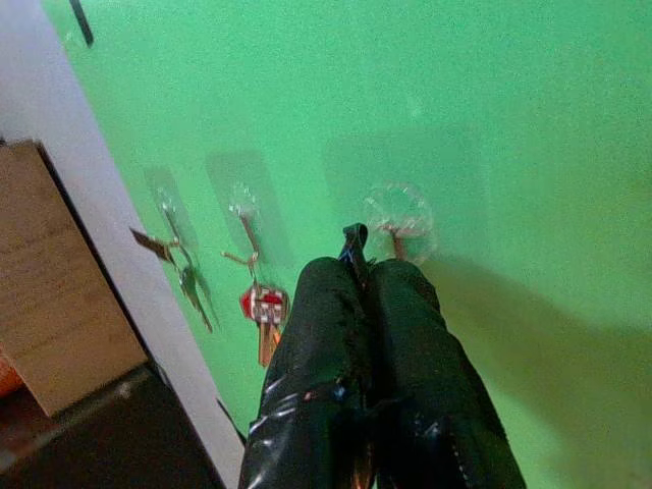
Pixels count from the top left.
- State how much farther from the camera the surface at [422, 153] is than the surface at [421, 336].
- 31 mm.
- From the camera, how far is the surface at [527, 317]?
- 99 mm.
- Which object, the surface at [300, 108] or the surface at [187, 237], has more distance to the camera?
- The surface at [187, 237].
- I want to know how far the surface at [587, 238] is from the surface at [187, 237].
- 225 mm.
